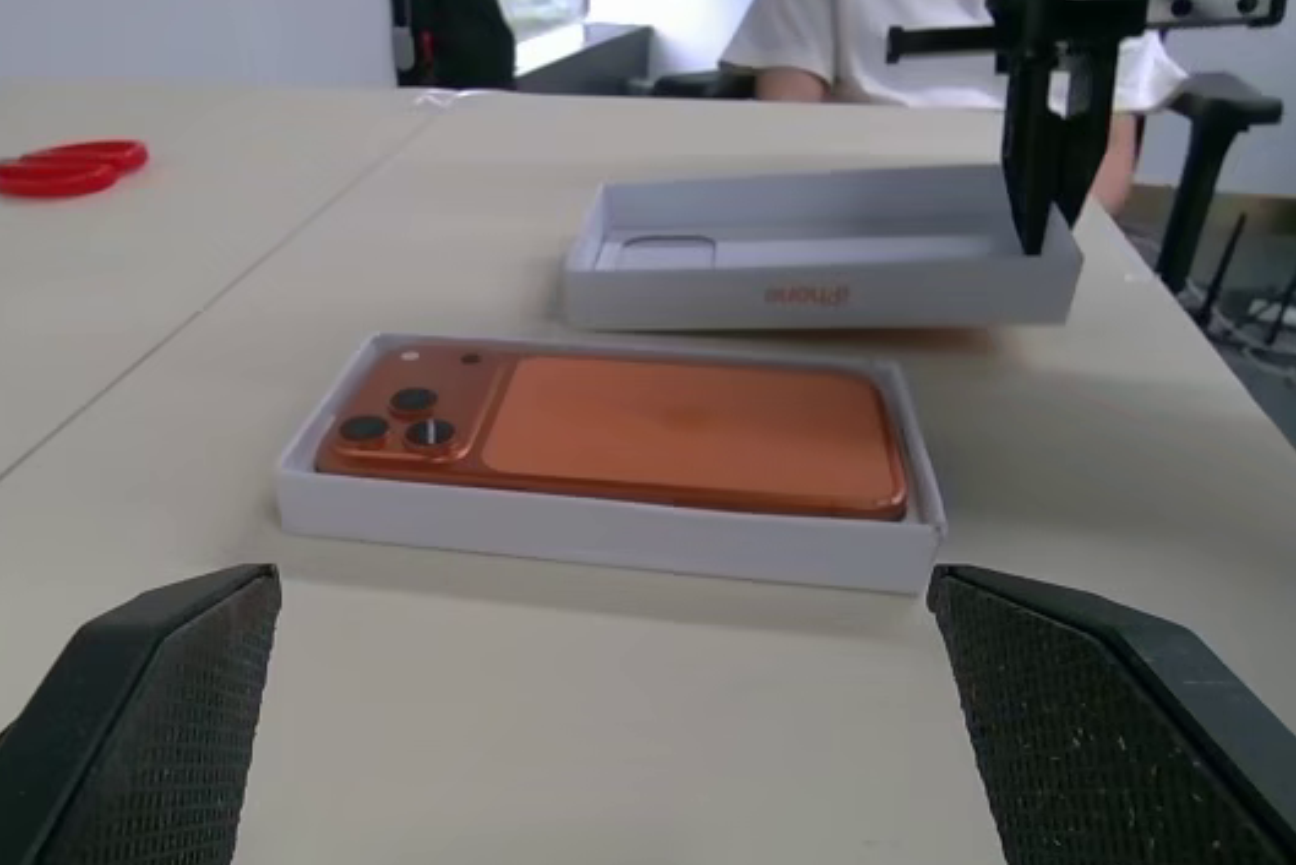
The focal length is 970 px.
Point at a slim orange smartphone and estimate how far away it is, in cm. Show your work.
Pixel: (716, 434)
Opposite edges: (349, 402), (900, 452)
Apparent span = sqrt((900 - 349)^2 + (452 - 402)^2) = 553 px
Physical span: about 15.5 cm
Depth = focal length * physical span / apparent span = 970 * 15.5 / 553 = 27.2 cm
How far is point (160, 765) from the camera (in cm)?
7.2
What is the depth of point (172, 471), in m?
0.29
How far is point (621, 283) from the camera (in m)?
0.36
